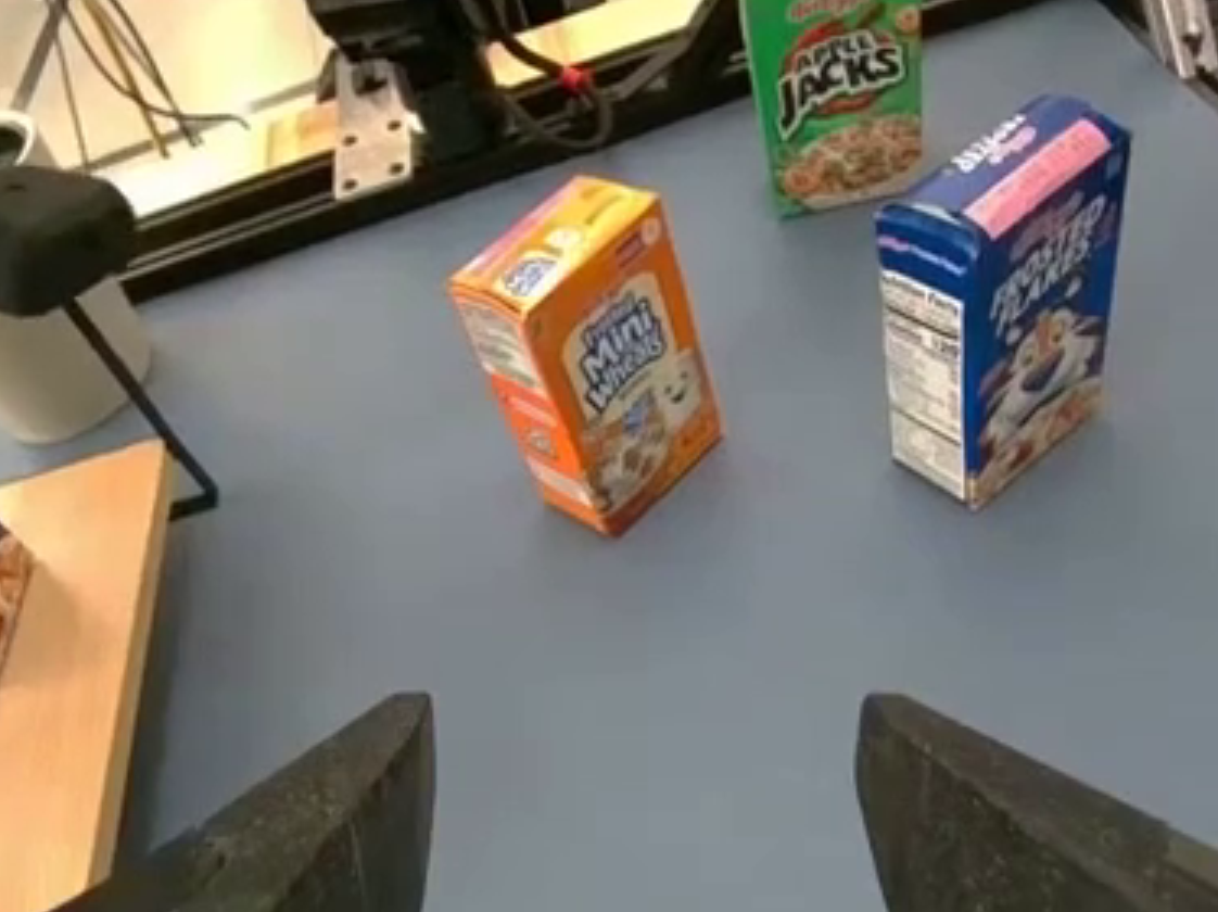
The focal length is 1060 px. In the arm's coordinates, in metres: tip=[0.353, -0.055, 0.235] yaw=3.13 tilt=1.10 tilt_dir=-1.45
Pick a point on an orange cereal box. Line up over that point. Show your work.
Orange cereal box: at (568, 294)
Going straight down, the gripper lands: below the picture
Offset right in the picture ≈ -0.034 m
Offset up in the picture ≈ 0.248 m
Picture right, in the arm's axes = (cos(yaw), sin(yaw)) = (cos(3.13), sin(3.13)) = (-1.000, 0.012)
Picture up, in the arm's axes = (-sin(yaw), cos(yaw)) = (-0.012, -1.000)
Move = offset right × picture right + offset up × picture up = -0.034 × (-1.000, 0.012) + 0.248 × (-0.012, -1.000) = (0.031, -0.248) m
New position = tip + move = (0.353, -0.055) + (0.031, -0.248) = (0.384, -0.303) m
Length of the move = √(0.031² + (-0.248)²) = 0.250 m
Lined up before moving (within 0.02 m)? 0.250 ≥ 0.02, so no
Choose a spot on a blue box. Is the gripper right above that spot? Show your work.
Blue box: at (1004, 232)
Going straight down, the gripper lands: below the picture
Offset right in the picture ≈ 0.100 m
Offset up in the picture ≈ 0.220 m
Picture right, in the arm's axes = (cos(yaw), sin(yaw)) = (cos(3.13), sin(3.13)) = (-1.000, 0.012)
Picture up, in the arm's axes = (-sin(yaw), cos(yaw)) = (-0.012, -1.000)
Move = offset right × picture right + offset up × picture up = 0.100 × (-1.000, 0.012) + 0.220 × (-0.012, -1.000) = (-0.103, -0.219) m
New position = tip + move = (0.353, -0.055) + (-0.103, -0.219) = (0.250, -0.274) m
Length of the move = √((-0.103)² + (-0.219)²) = 0.242 m
Lined up (within 0.02 m)? 0.242 ≥ 0.02, so no
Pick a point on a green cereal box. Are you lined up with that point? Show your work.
Green cereal box: at (828, 8)
Going straight down, the gripper lands: below the picture
Offset right in the picture ≈ 0.083 m
Offset up in the picture ≈ 0.416 m
Picture right, in the arm's axes = (cos(yaw), sin(yaw)) = (cos(3.13), sin(3.13)) = (-1.000, 0.012)
Picture up, in the arm's axes = (-sin(yaw), cos(yaw)) = (-0.012, -1.000)
Move = offset right × picture right + offset up × picture up = 0.083 × (-1.000, 0.012) + 0.416 × (-0.012, -1.000) = (-0.088, -0.415) m
New position = tip + move = (0.353, -0.055) + (-0.088, -0.415) = (0.265, -0.470) m
Length of the move = √((-0.088)² + (-0.415)²) = 0.424 m
Lined up (within 0.02 m)? 0.424 ≥ 0.02, so no
